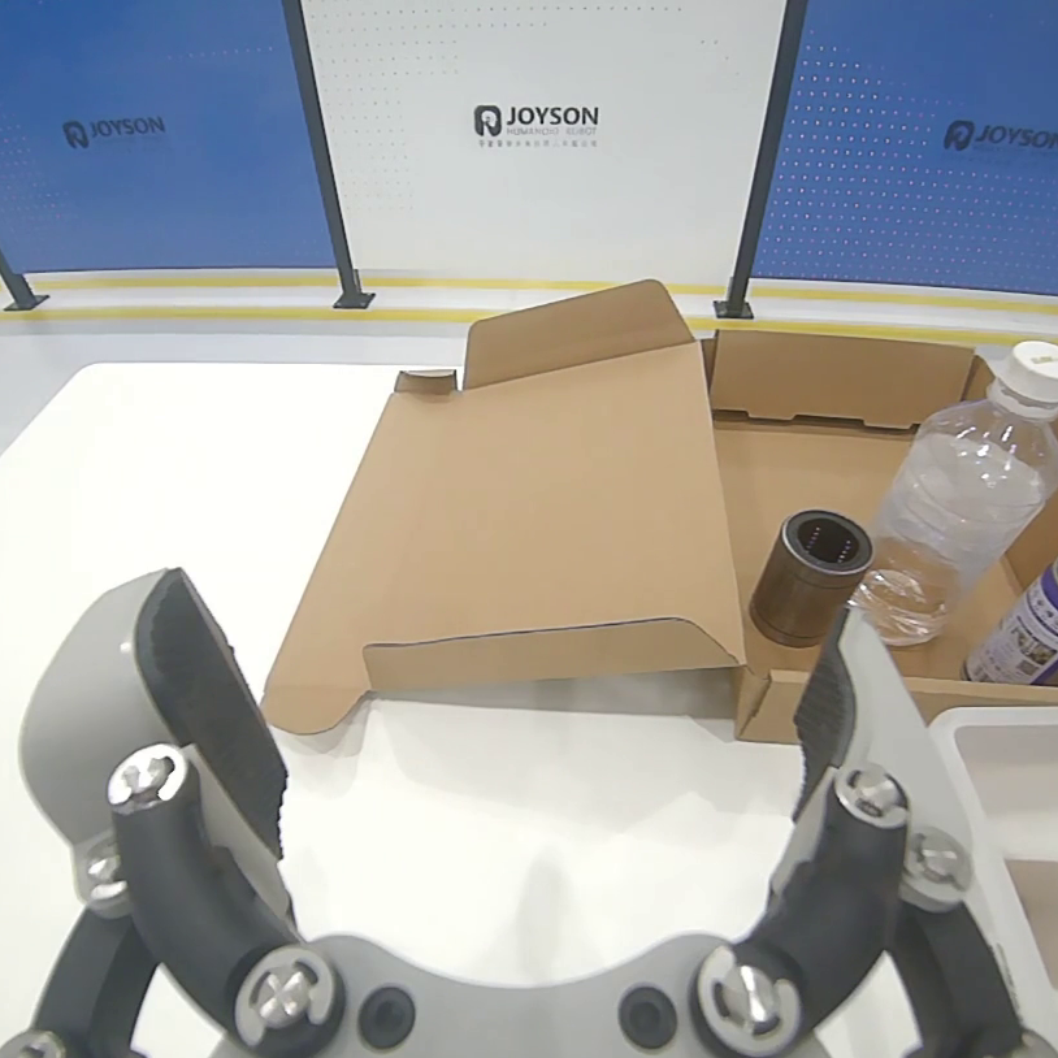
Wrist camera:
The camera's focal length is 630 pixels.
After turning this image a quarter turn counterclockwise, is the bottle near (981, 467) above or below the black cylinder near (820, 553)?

Above.

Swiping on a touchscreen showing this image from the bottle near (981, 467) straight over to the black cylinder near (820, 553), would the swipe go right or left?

Left.

